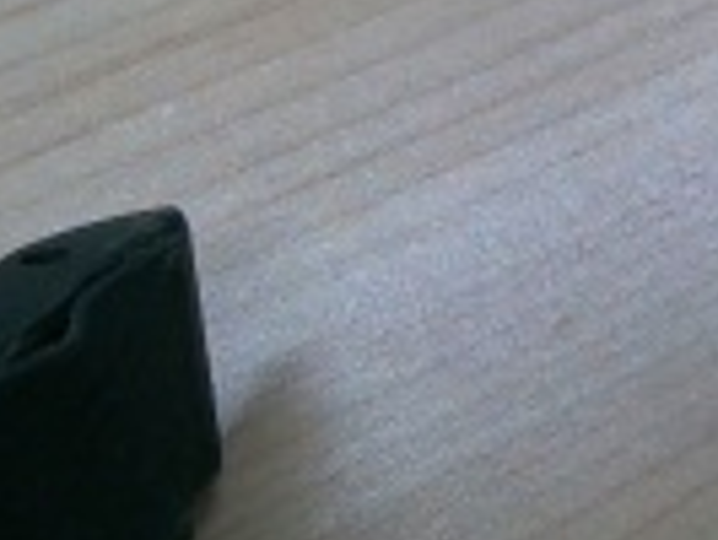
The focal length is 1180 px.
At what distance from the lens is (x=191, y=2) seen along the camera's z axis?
123mm

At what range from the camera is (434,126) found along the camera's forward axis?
11.2 centimetres

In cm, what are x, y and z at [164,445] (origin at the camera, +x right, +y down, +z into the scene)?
(-1.2, 1.2, 8.5)

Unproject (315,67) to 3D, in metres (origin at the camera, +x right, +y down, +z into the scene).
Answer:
(-0.004, -0.020, 0.117)

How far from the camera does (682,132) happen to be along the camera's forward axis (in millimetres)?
106

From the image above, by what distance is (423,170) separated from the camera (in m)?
0.110

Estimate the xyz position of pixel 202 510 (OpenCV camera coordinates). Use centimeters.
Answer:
(-1.2, 1.9, 10.3)

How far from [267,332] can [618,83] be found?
39 mm

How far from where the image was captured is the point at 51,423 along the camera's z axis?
0.074m

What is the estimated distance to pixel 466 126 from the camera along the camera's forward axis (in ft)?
0.365

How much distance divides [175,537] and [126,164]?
0.123ft

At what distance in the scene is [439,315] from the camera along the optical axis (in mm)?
105

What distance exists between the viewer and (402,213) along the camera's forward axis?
0.109 meters

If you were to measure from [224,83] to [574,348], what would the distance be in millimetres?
44

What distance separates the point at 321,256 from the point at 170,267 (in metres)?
0.026

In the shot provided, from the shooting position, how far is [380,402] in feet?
0.338
